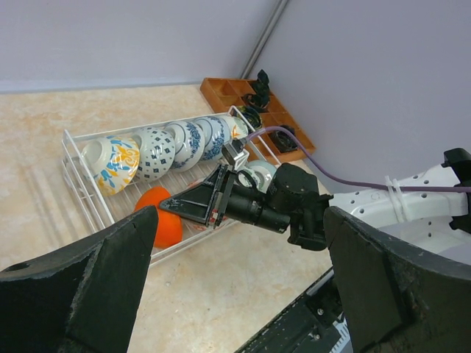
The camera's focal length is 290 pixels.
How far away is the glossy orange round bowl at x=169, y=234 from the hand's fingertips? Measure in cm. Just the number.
33.4
